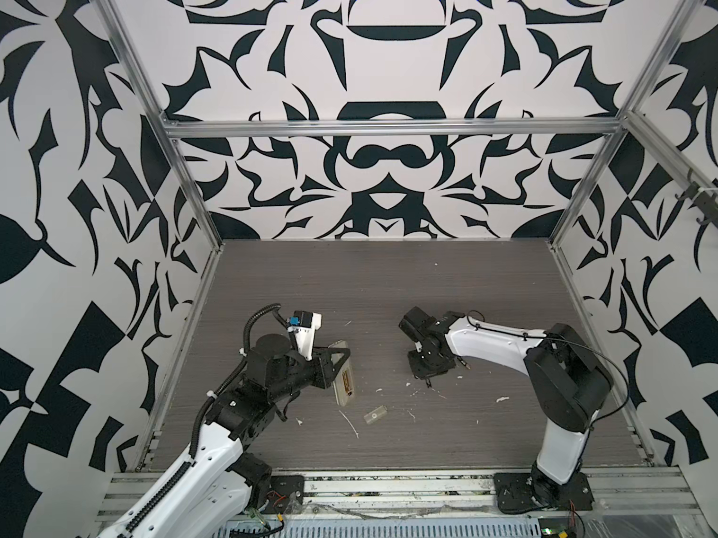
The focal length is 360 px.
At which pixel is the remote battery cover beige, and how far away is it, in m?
(381, 411), 0.866 m
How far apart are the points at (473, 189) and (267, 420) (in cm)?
89.6
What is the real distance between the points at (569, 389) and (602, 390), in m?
0.062
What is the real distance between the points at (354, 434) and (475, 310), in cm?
40.5
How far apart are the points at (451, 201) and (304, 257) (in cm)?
52.2
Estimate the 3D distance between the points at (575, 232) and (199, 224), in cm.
123.3
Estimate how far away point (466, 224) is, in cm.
123.0
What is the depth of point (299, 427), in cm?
84.7
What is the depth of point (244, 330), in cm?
54.7
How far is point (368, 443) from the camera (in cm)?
82.5
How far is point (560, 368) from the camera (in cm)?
49.6
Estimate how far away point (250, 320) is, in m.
0.541
